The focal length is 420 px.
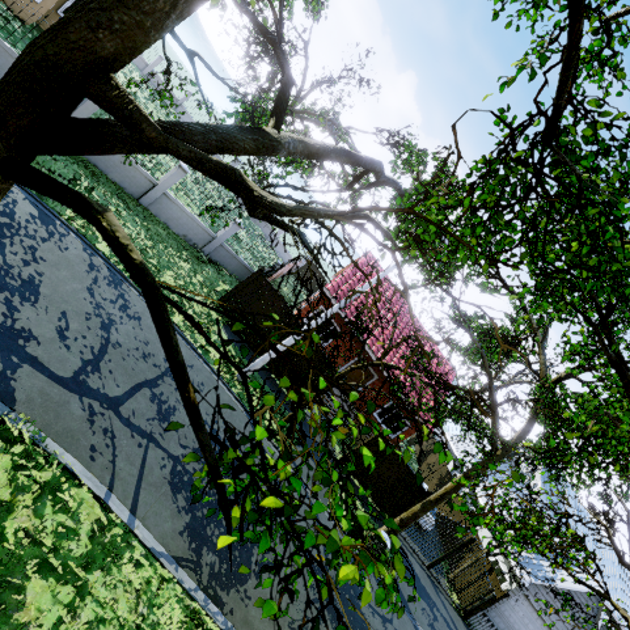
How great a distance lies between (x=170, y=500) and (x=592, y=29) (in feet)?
37.8

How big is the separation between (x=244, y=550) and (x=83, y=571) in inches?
171

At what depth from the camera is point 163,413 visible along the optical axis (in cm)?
1093

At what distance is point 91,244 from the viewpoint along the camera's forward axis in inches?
522

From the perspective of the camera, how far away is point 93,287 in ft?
39.3

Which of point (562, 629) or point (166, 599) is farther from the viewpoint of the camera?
point (562, 629)

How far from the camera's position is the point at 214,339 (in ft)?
53.8

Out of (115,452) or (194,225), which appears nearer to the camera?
(115,452)

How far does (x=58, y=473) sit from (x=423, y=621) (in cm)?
1573

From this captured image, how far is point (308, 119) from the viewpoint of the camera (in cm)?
3962

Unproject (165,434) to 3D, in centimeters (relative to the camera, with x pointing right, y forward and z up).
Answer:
(-358, 1049, -292)

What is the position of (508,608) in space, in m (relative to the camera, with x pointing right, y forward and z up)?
(10.82, 21.95, -16.34)

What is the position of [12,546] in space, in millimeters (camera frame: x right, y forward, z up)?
(-4128, 6069, -3203)

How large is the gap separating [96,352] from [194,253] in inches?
432

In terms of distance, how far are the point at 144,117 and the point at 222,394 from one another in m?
11.9

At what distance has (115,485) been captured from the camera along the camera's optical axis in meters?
8.33

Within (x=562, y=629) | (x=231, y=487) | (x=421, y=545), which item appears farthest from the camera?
(x=562, y=629)

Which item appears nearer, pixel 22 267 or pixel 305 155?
pixel 305 155

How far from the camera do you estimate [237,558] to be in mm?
9753

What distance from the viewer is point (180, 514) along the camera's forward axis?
30.1ft

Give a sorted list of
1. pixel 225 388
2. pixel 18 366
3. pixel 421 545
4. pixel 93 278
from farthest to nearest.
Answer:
pixel 421 545 → pixel 225 388 → pixel 93 278 → pixel 18 366

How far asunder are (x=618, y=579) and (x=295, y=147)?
44.8 metres

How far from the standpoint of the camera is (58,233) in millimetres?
12224
